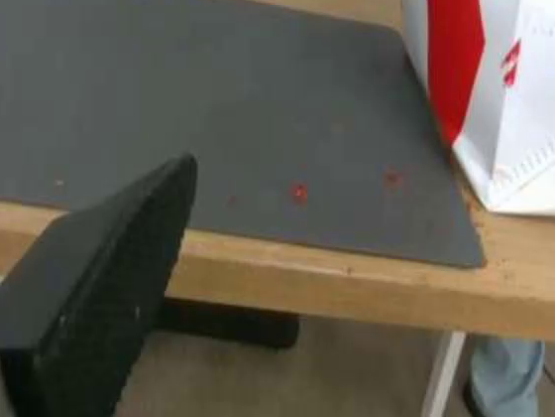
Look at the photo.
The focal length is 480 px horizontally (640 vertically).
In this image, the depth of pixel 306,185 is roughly 300 millimeters.
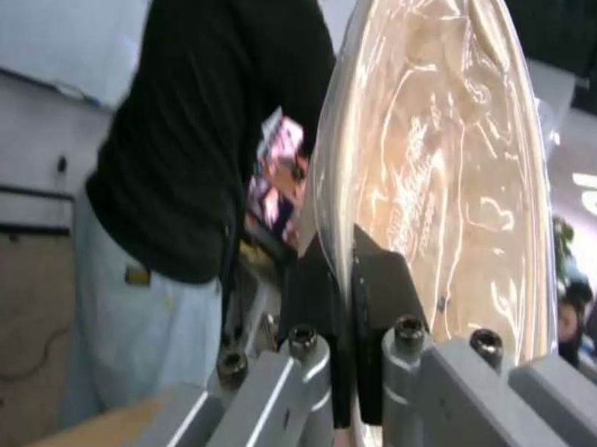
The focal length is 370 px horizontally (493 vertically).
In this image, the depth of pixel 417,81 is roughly 180 millimeters.
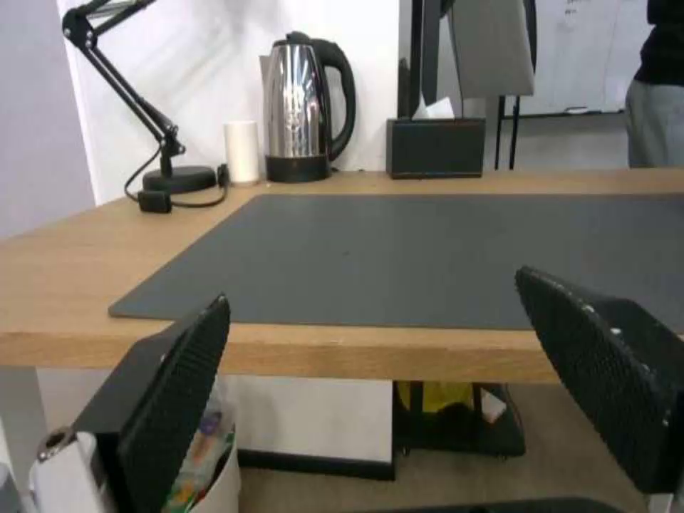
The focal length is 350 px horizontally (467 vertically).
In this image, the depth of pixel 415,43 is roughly 950 millimeters.
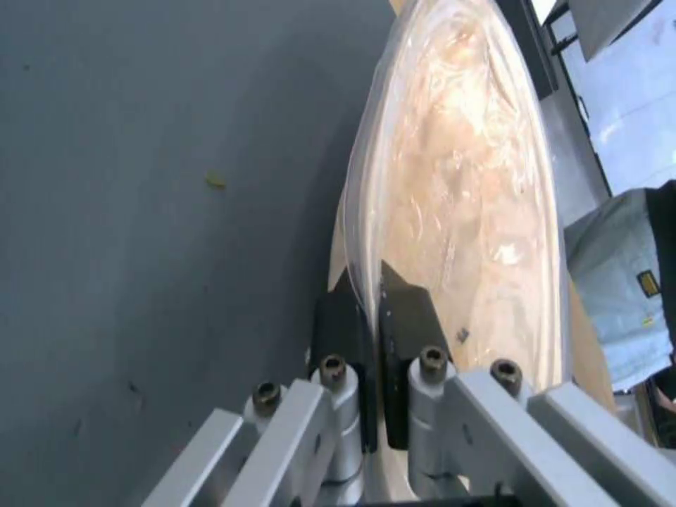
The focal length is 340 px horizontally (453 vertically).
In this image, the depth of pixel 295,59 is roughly 189 millimeters.
